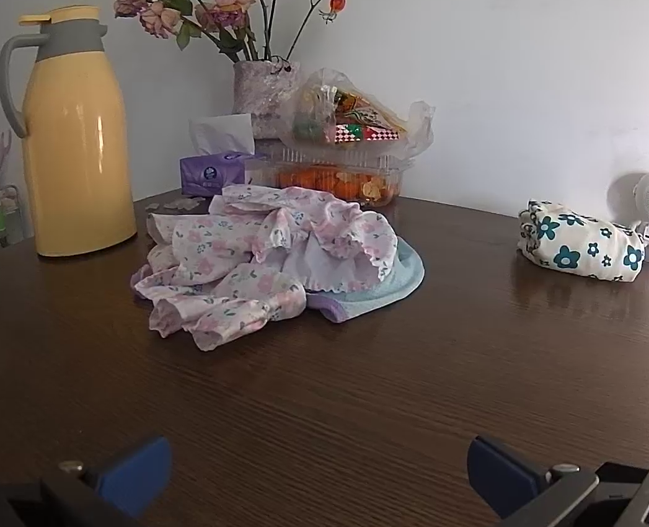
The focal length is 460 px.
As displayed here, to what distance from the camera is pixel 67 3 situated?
46.91 inches

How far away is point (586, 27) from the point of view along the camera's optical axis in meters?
0.562

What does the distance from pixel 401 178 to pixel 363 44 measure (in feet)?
0.841

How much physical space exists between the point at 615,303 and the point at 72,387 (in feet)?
1.605

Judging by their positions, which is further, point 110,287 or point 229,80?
point 229,80

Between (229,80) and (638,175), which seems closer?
(638,175)

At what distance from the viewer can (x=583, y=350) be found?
316mm

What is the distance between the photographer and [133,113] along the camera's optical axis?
111.9 centimetres

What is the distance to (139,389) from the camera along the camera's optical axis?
0.265 meters

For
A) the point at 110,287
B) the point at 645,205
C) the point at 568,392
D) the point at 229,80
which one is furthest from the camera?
the point at 229,80

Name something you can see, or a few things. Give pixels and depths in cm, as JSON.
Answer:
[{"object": "crumpled pink floral garment", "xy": [260, 254], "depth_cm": 36.8}, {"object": "light blue cloth", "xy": [390, 288], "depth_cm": 39.3}, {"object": "yellow thermos jug", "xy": [77, 142], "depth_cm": 47.4}, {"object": "dark wooden table", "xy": [322, 409], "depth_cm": 25.2}, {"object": "tissue box", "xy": [214, 170], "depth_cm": 73.7}]

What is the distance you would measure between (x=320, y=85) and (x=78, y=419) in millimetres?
488

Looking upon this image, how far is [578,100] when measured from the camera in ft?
1.998

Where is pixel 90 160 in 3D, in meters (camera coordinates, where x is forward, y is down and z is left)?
(0.488, -0.130, 0.275)

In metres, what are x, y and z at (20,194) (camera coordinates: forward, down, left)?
(1.639, -0.337, 1.279)

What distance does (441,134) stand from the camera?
745mm

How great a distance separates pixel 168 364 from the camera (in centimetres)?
29.3

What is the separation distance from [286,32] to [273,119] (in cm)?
22.0
